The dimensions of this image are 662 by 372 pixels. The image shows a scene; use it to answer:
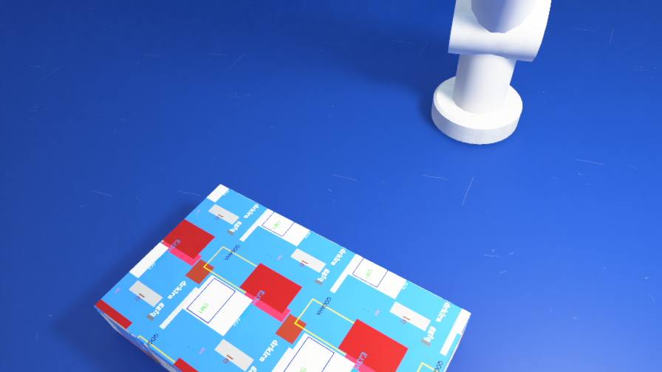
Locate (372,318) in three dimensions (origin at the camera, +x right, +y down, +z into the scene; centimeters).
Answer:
(3.8, 12.0, 42.9)

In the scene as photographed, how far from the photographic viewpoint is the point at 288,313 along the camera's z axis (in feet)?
1.430

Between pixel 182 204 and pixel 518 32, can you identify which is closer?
pixel 518 32

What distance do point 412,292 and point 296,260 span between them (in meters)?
0.118

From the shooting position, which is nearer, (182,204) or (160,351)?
(160,351)

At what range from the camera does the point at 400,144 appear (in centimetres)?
65.5

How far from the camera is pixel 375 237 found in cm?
55.5

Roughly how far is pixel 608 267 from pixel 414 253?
209 millimetres

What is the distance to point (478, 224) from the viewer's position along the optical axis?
0.560 m

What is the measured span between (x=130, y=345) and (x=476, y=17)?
1.677 ft

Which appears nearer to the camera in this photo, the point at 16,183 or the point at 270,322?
the point at 270,322

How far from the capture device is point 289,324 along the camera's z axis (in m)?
0.429

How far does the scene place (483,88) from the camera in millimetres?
604

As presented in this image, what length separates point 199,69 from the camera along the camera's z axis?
2.612 feet

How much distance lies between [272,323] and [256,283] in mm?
46

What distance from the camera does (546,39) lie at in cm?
80.7

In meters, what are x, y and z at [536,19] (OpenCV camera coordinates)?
(0.225, -0.183, 0.518)
